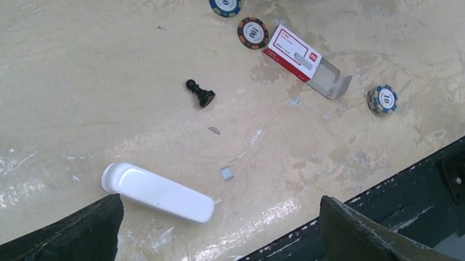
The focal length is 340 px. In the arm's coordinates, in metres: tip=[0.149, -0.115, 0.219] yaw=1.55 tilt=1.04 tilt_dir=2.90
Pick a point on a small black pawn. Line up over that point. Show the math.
Small black pawn: at (205, 95)
Going straight down, the gripper lands at: (162, 202)
Offset right in the image ≈ 0.045 m
Offset up in the image ≈ 0.111 m
Image right, in the arm's axes = (cos(yaw), sin(yaw)) = (cos(1.55), sin(1.55)) = (0.021, 1.000)
Image up, in the arm's axes = (-sin(yaw), cos(yaw)) = (-1.000, 0.021)
Move = offset right × image right + offset up × image up = 0.045 × (0.021, 1.000) + 0.111 × (-1.000, 0.021) = (-0.110, 0.047) m
Goal = tip + move = (0.149, -0.115) + (-0.110, 0.047) = (0.039, -0.068) m
Distance to move = √((-0.110)² + 0.047²) = 0.120 m
Lined up to begin with (within 0.02 m)? 0.120 ≥ 0.02, so no
